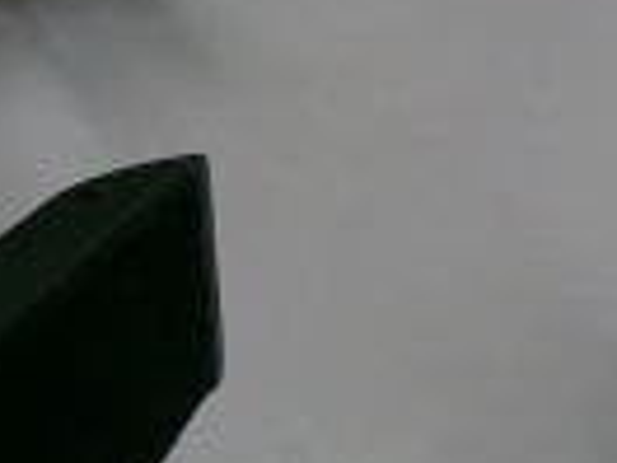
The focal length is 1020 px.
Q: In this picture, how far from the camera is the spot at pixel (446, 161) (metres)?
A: 0.246 metres from the camera.
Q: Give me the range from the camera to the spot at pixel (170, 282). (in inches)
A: Maybe 3.5 inches.
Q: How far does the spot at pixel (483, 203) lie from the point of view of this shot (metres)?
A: 0.231 metres from the camera.
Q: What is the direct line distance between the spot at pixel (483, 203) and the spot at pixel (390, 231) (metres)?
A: Estimated: 0.024 metres.
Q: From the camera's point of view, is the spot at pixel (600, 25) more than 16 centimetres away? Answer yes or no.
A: Yes
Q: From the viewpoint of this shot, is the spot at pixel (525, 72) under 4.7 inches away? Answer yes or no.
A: No
